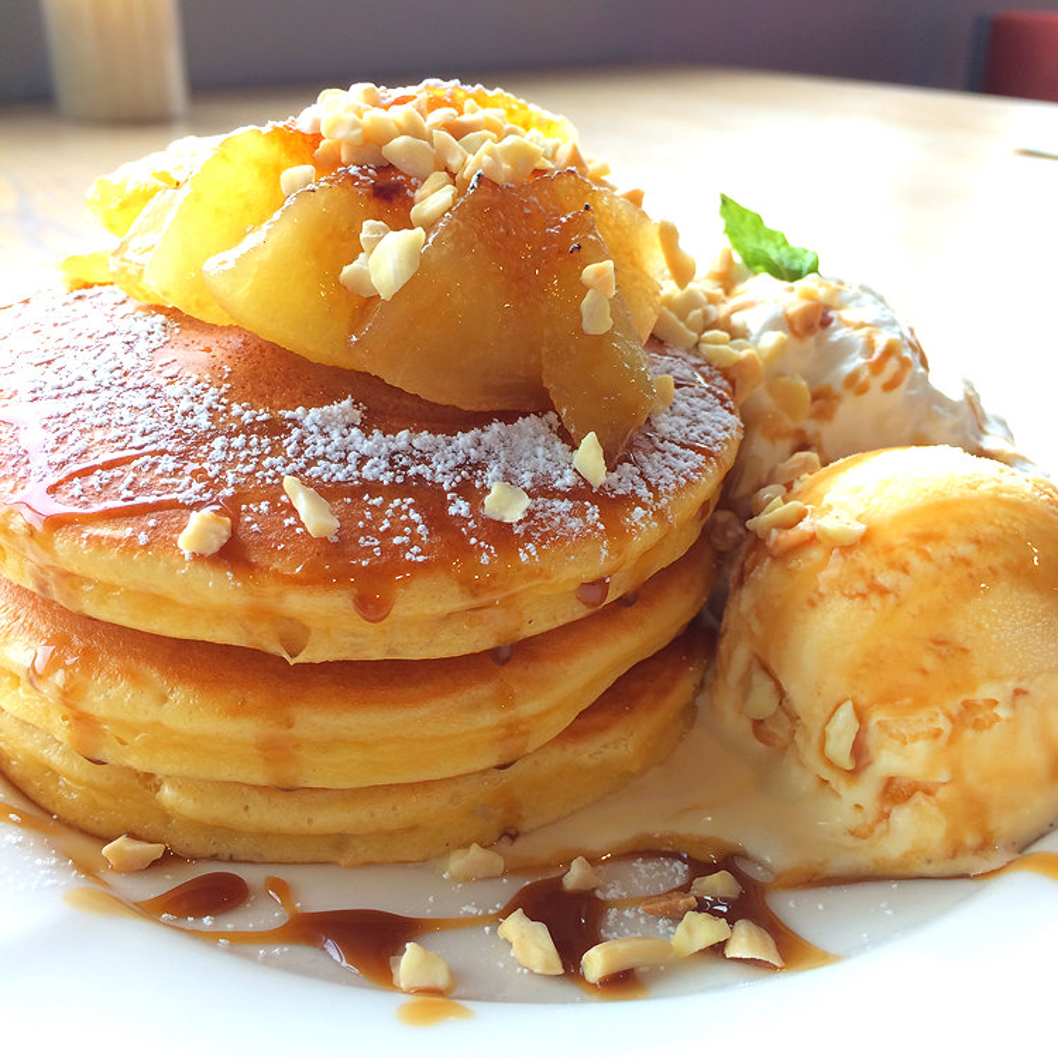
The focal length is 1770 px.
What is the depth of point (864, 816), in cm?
25.2
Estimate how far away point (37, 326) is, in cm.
27.8
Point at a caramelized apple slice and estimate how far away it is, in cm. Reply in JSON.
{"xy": [501, 294], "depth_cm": 24.6}
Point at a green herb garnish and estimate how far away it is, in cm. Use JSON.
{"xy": [763, 244], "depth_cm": 31.9}
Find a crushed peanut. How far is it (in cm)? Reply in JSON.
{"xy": [624, 957], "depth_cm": 23.1}
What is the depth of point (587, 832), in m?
0.26
